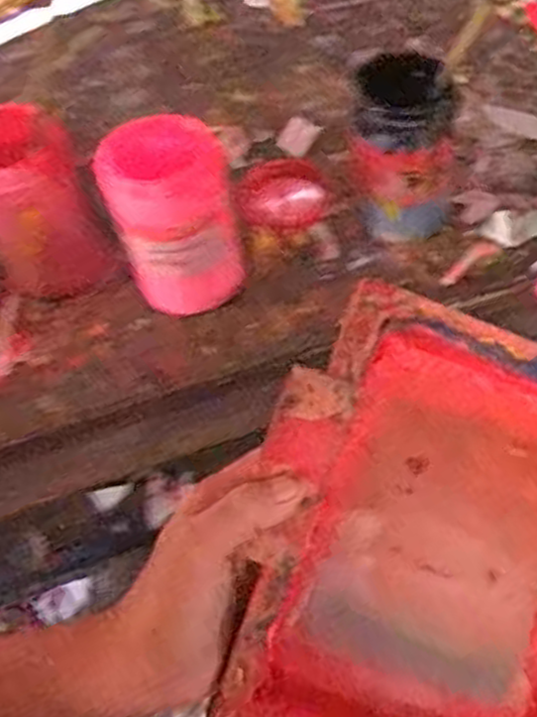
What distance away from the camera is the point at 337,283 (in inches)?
29.45

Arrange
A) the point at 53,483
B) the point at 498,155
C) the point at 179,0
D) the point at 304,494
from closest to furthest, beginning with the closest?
the point at 304,494, the point at 53,483, the point at 498,155, the point at 179,0

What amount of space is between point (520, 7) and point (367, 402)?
27.72 inches

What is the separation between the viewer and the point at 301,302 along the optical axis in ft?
2.440

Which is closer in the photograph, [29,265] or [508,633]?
[508,633]

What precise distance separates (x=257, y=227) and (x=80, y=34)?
429mm

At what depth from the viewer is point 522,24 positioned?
3.087 ft

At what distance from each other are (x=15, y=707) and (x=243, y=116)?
662 millimetres

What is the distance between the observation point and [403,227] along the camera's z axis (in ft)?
2.503

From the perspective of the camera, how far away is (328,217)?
0.799m

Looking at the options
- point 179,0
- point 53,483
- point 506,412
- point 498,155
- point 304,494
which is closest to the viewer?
point 304,494

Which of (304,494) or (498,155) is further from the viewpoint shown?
(498,155)

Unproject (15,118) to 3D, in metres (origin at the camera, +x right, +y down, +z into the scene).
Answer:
(-0.214, -0.206, 0.683)

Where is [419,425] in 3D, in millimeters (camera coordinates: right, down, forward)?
(97, 42, 512)

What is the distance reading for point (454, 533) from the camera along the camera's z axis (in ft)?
1.682

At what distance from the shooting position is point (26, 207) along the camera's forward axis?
0.699 meters

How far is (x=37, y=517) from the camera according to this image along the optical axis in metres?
0.782

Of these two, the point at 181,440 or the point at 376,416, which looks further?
the point at 181,440

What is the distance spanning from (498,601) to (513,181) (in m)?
0.452

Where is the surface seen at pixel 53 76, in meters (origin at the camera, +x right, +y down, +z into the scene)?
(-0.262, -0.344, 0.964)

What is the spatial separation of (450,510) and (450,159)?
1.055ft

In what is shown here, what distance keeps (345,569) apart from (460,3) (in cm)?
79.2

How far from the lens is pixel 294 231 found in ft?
2.596
